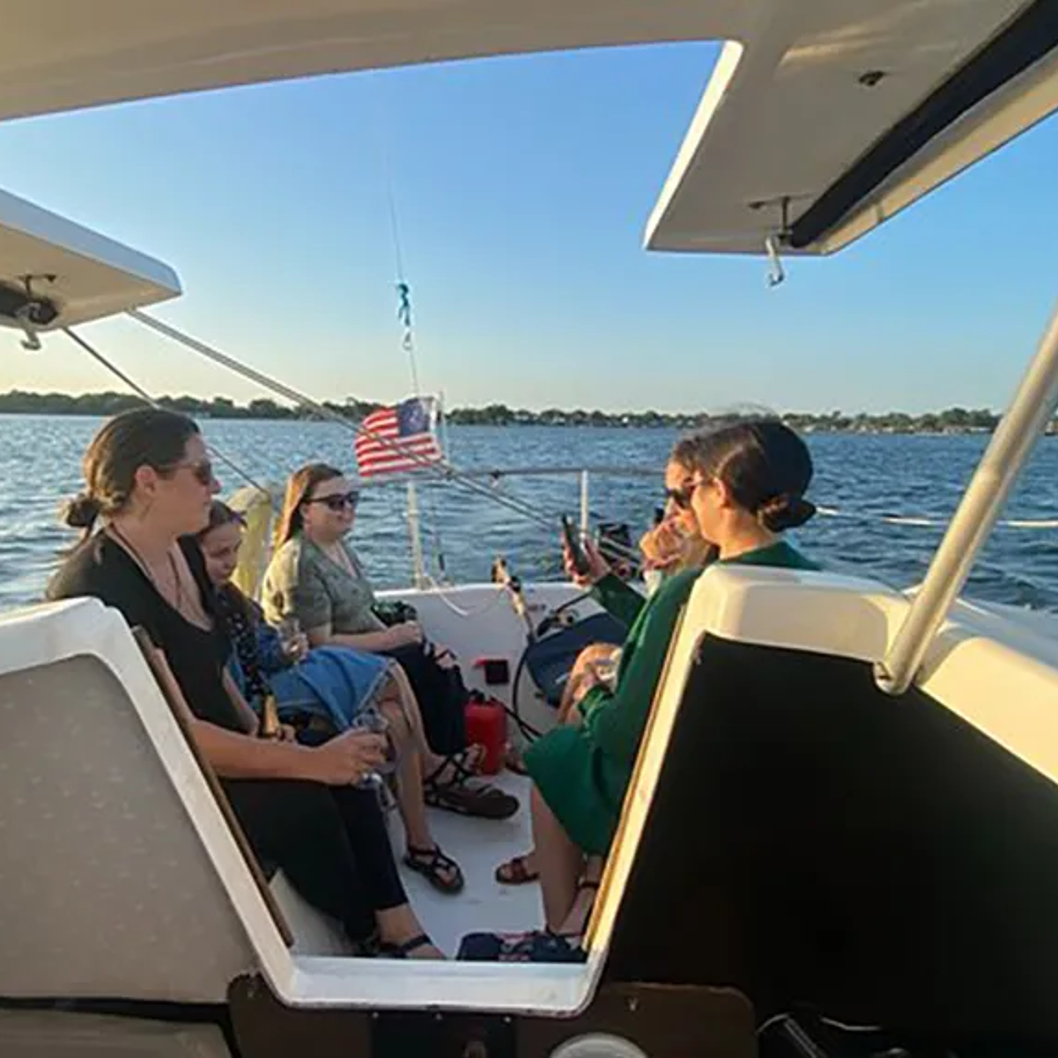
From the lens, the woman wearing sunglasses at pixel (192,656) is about 2.25 meters away.
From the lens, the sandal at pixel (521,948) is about 2.11 meters away.
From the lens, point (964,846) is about 1.56 meters away.
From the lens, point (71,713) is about 1.56 meters away.
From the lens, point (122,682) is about 1.53 meters away.
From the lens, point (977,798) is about 1.52 meters away.
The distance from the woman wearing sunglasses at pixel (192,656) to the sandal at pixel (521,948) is 0.79 meters.
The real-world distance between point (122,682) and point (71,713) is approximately 0.09 meters.
